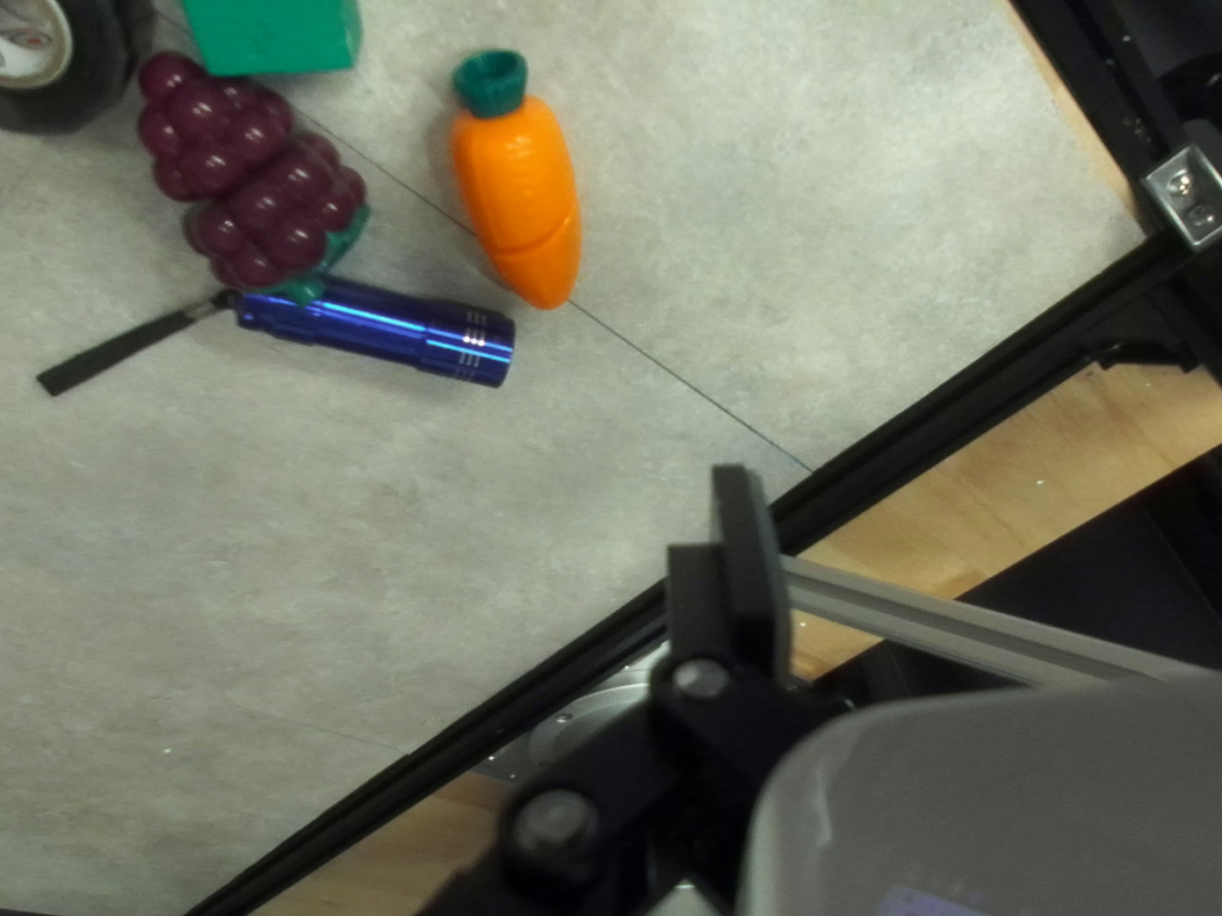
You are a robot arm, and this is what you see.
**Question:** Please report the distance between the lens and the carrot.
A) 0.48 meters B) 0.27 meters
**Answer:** B

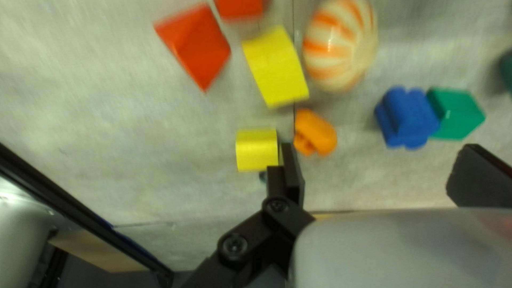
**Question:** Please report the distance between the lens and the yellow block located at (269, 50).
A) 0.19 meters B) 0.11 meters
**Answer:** A

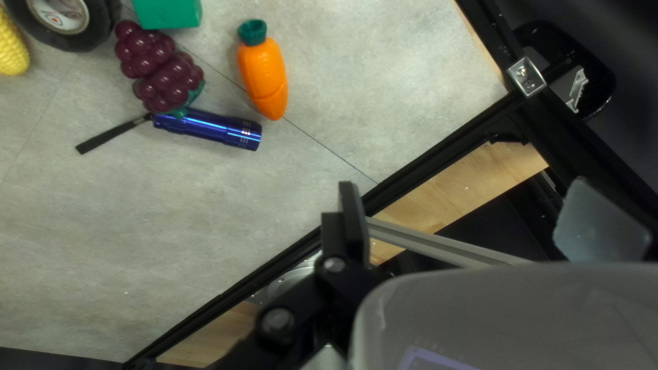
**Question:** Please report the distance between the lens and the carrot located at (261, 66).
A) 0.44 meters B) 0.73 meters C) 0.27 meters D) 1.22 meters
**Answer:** C

